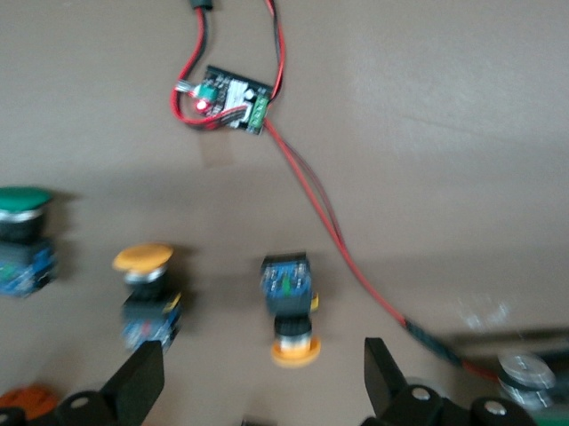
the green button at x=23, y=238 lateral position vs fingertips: 18.5 centimeters left
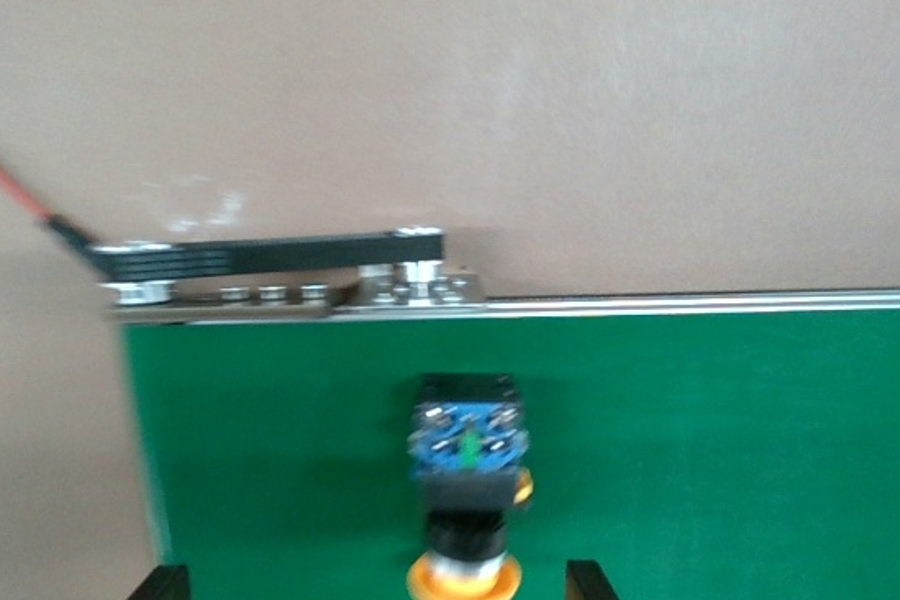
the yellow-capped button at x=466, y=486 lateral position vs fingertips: 2.5 centimeters right
